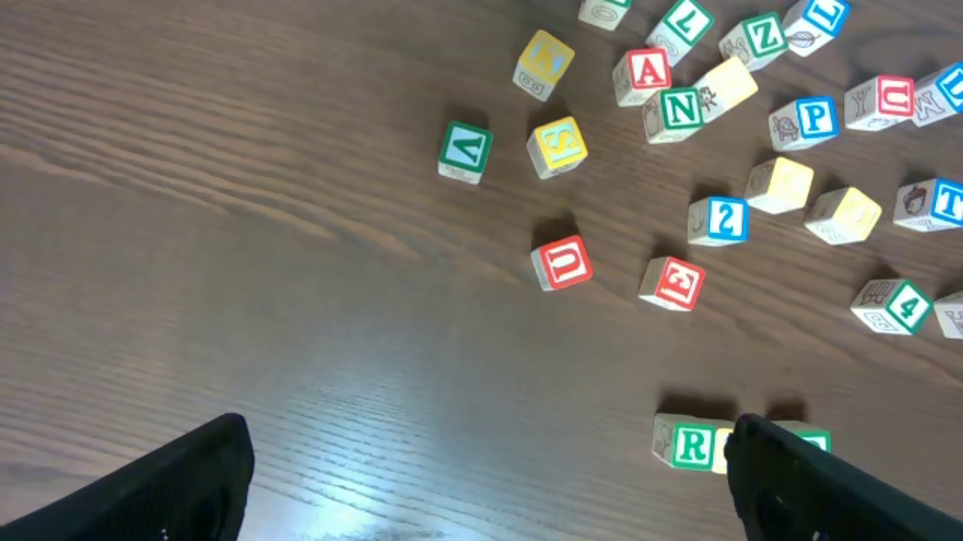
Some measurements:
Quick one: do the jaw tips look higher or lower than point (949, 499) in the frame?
higher
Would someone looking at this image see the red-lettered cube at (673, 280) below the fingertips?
no
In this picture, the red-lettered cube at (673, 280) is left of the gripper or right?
right
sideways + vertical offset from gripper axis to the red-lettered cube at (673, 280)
right: 12.9cm, down: 8.1cm
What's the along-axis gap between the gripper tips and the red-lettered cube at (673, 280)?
22.7cm
